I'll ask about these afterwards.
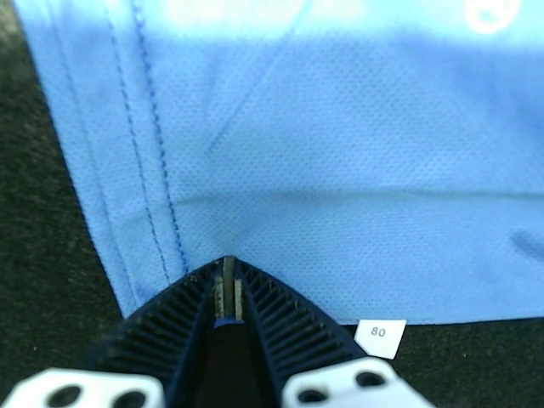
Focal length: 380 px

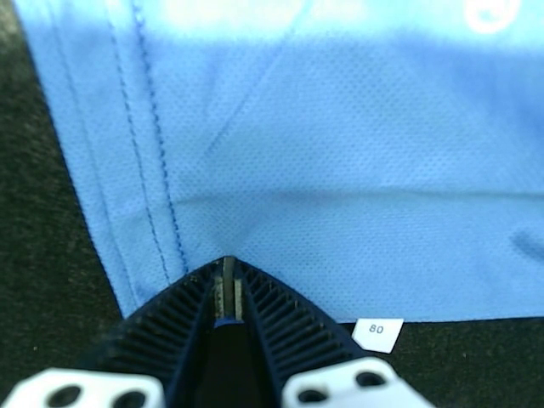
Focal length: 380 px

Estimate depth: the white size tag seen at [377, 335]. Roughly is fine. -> about 14 cm
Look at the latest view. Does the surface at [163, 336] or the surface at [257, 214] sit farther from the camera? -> the surface at [257, 214]
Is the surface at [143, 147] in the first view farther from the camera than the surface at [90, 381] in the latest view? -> yes
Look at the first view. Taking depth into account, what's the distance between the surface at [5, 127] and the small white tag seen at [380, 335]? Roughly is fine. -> about 14 cm
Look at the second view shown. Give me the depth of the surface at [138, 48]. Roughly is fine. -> about 10 cm
